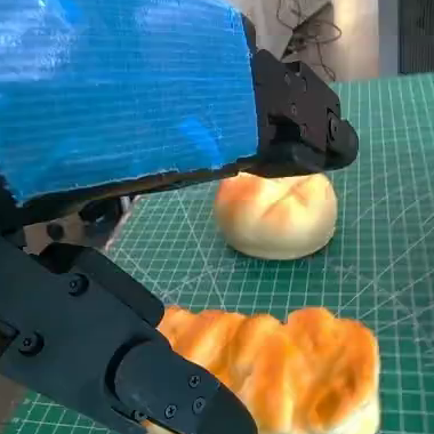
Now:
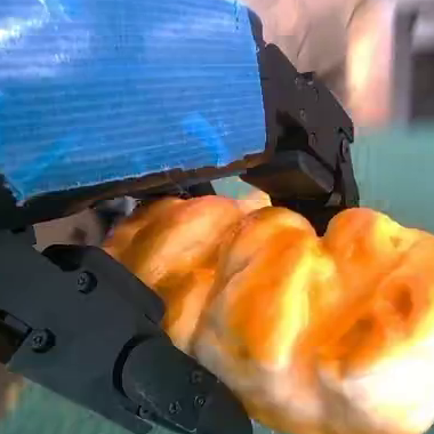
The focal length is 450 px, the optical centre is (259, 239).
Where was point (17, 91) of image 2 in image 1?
on the gripper
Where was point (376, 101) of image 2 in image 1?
[364, 42]
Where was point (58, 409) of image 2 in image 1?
hidden
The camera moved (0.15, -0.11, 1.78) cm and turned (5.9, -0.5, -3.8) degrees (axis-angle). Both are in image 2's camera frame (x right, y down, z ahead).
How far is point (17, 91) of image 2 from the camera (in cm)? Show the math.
Same point in image 1: it moves with the camera, so can't triangulate
Depth ≈ 5.6 cm
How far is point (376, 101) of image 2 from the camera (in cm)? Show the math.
Same point in image 1: (364, 42)
Lens distortion: small
Corrected for the turn = (364, 42) rotated by (-5.9, 0.5, 3.8) degrees = (375, 102)
Disparity in x = 375 − 376 = -1 px, too small to triangulate
Depth ≈ 238.8 cm
